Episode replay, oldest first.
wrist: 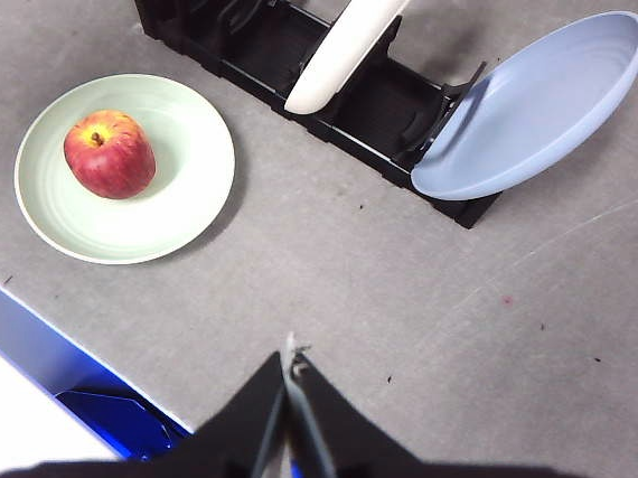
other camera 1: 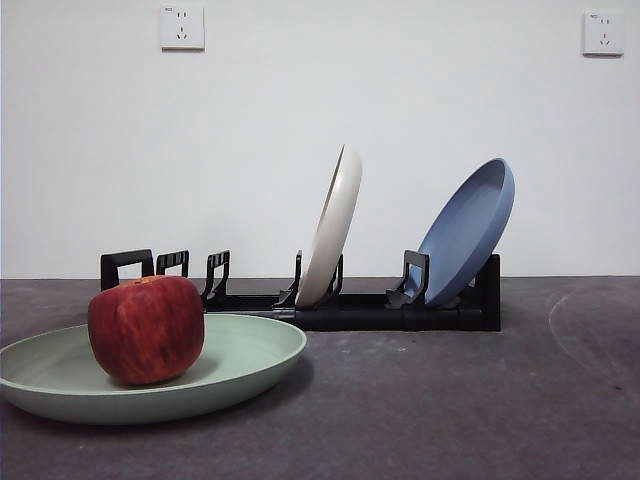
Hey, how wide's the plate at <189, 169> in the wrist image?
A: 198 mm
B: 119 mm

A

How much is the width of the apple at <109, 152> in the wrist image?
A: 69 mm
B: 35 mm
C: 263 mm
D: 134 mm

A

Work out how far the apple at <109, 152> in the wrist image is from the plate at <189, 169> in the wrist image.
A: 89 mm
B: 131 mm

A

